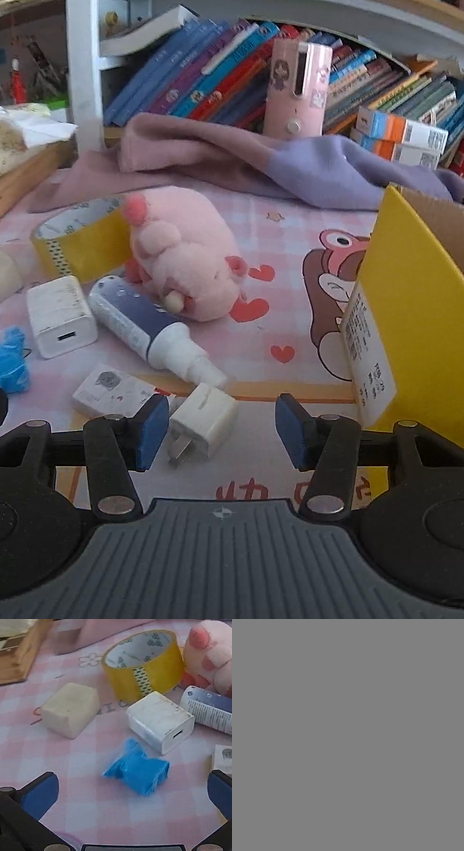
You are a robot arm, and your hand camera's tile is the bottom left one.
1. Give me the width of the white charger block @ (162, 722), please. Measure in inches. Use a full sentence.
The estimated width of the white charger block @ (162, 722) is 2 inches.
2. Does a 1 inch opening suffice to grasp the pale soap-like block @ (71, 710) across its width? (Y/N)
N.
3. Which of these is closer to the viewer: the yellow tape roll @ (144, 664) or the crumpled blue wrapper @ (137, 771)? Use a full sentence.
Of the two, the yellow tape roll @ (144, 664) and the crumpled blue wrapper @ (137, 771), the one nearest the camera is the crumpled blue wrapper.
